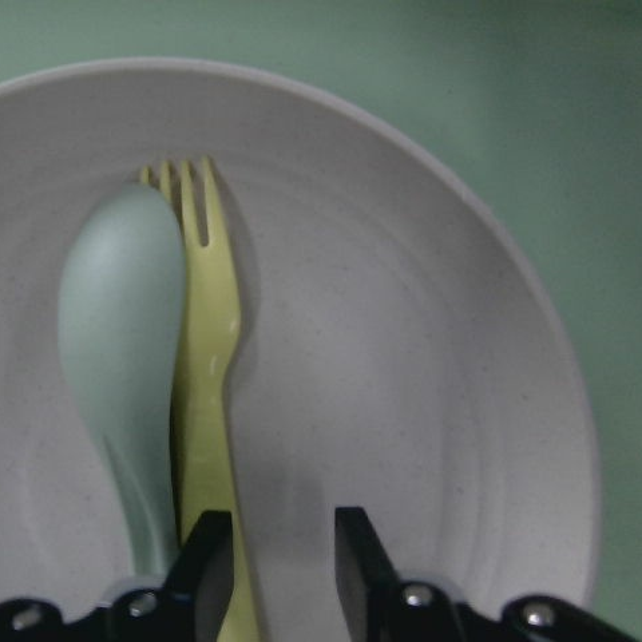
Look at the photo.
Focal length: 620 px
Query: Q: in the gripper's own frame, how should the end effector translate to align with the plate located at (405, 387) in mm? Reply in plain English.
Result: You'd go 34 mm to the right and 40 mm up.
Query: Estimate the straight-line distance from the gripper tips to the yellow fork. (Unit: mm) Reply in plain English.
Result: 62 mm.
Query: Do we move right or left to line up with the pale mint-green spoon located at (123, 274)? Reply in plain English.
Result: Left, no doubt.
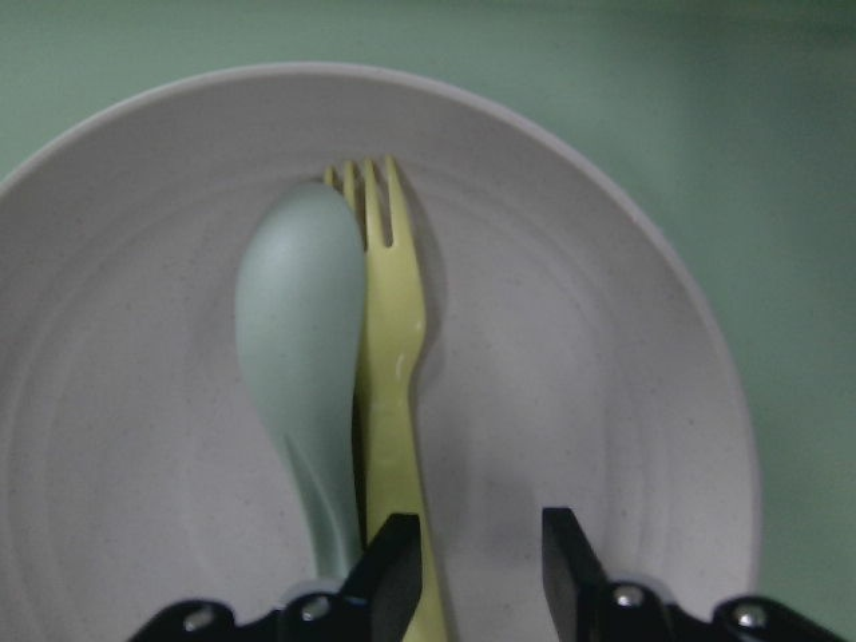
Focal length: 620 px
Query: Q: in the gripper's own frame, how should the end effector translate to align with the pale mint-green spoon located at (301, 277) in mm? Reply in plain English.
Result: You'd go 43 mm to the left and 69 mm up.
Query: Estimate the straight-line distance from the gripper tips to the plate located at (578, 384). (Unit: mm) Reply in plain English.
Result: 50 mm.
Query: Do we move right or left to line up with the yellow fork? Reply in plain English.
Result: Left, no doubt.
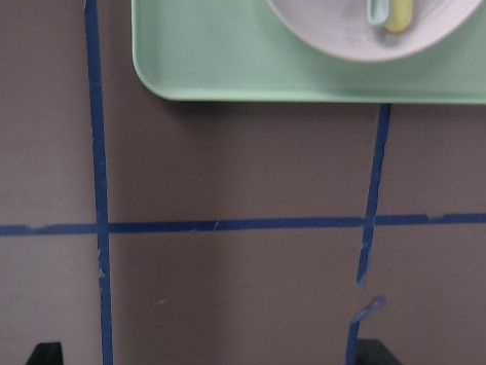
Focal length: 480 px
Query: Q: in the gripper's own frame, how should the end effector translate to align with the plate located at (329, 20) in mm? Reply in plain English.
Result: You'd go 105 mm to the right and 159 mm up.
